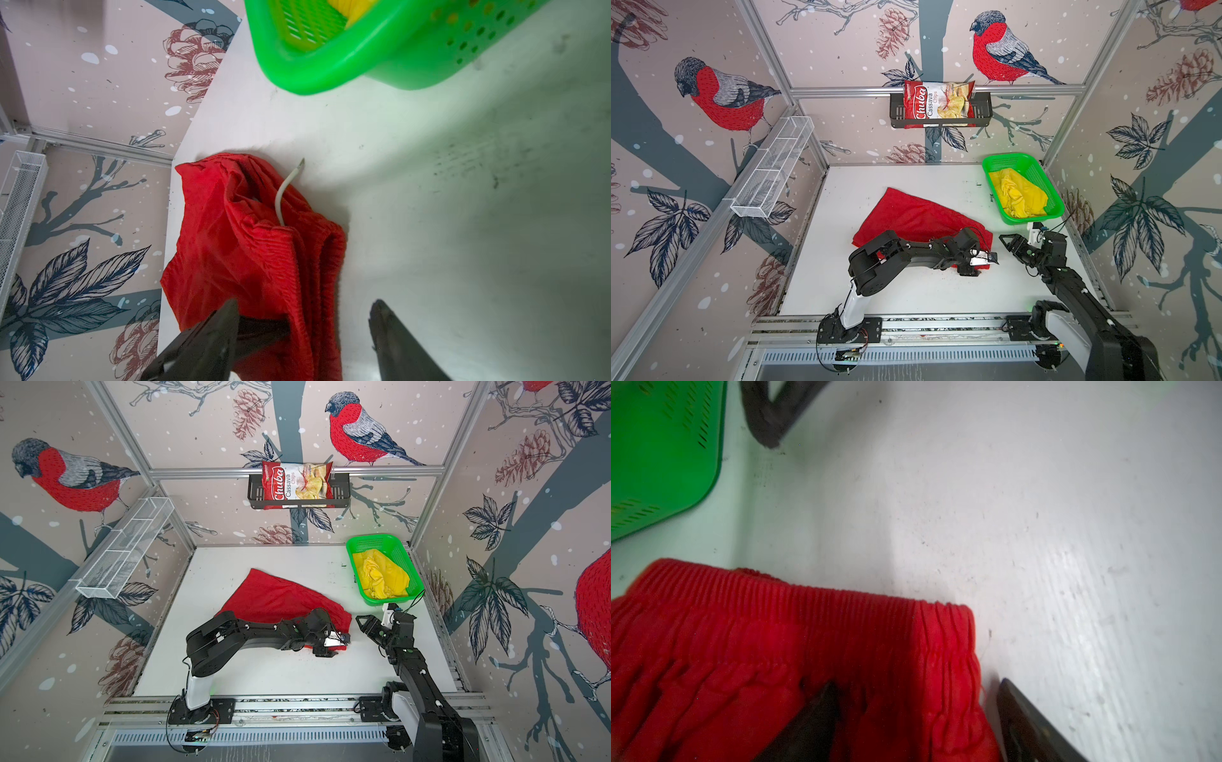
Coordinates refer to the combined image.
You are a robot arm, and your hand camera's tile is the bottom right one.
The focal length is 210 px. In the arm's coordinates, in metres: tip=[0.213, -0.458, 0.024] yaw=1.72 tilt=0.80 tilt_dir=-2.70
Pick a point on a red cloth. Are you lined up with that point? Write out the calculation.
Red cloth: at (776, 644)
Where the gripper would land, going straight down: (913, 690)
Offset right in the picture ≈ -0.056 m
Offset up in the picture ≈ 0.019 m
Picture right, in the arm's axes = (cos(yaw), sin(yaw)) = (cos(1.72), sin(1.72)) = (-0.149, 0.989)
Picture up, in the arm's axes = (-sin(yaw), cos(yaw)) = (-0.989, -0.149)
Move = offset right × picture right + offset up × picture up = -0.056 × (-0.149, 0.989) + 0.019 × (-0.989, -0.149) = (-0.010, -0.058) m
Goal = tip + move = (0.213, -0.458) + (-0.010, -0.058) = (0.203, -0.516) m
Distance to move = √((-0.010)² + (-0.058)²) = 0.059 m
Lined up (within 0.02 m)? 0.059 ≥ 0.02, so no
